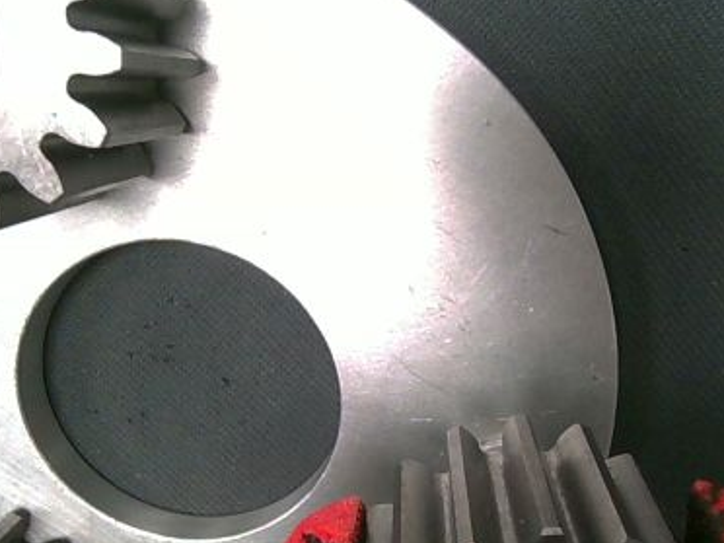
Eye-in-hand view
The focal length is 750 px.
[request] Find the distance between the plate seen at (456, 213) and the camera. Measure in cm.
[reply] about 11.0 cm
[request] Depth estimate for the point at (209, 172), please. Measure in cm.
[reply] about 11.2 cm
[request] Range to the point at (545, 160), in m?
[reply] about 0.107 m
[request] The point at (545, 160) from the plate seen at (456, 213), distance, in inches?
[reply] about 0.6 in
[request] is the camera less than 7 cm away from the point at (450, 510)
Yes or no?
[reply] no
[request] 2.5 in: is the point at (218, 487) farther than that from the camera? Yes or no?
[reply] yes
